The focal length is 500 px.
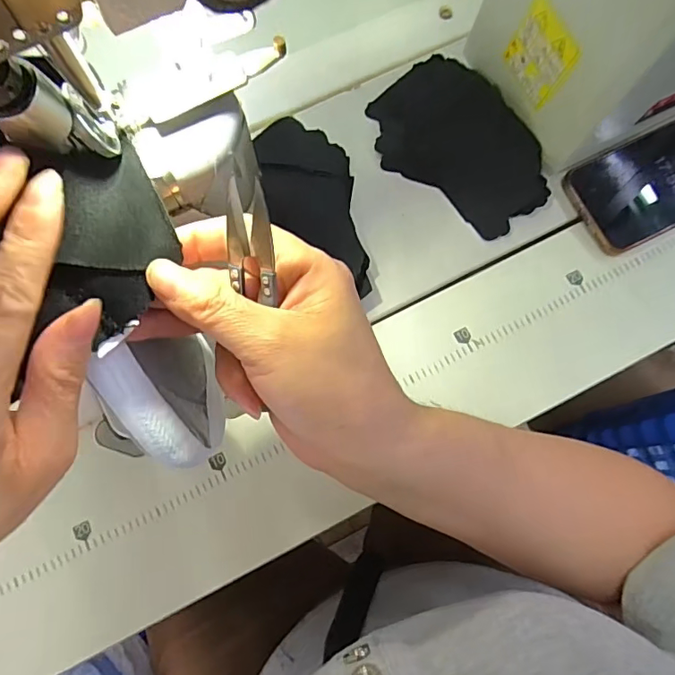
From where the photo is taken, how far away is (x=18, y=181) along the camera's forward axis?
168 millimetres

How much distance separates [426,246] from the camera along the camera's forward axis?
0.390m

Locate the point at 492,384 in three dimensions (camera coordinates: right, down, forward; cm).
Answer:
(11.2, 3.4, 36.2)

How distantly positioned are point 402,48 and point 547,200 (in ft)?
0.579

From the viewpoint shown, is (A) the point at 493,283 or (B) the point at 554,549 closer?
(B) the point at 554,549

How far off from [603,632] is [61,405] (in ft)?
0.746

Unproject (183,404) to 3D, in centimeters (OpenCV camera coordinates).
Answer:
(-7.5, 3.3, 24.7)

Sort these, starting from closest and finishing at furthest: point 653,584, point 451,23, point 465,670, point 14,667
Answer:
point 465,670, point 653,584, point 14,667, point 451,23

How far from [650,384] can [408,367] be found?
101.2 cm

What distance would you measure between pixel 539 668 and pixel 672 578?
10.0 cm

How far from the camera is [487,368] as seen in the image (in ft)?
1.203

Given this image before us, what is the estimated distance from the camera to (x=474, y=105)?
39.0 cm

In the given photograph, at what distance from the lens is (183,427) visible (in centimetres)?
24.2

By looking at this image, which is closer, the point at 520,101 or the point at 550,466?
the point at 550,466

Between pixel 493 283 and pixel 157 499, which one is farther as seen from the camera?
pixel 493 283

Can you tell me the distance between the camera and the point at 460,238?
0.390 m

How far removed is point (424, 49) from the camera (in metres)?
0.421

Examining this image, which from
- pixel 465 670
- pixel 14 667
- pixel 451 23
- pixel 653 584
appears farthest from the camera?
pixel 451 23

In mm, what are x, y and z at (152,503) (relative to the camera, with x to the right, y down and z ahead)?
(-127, 114, 345)

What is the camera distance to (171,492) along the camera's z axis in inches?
13.64

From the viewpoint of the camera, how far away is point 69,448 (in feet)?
0.627

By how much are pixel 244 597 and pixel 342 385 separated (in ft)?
1.194

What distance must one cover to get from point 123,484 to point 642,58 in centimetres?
41.8
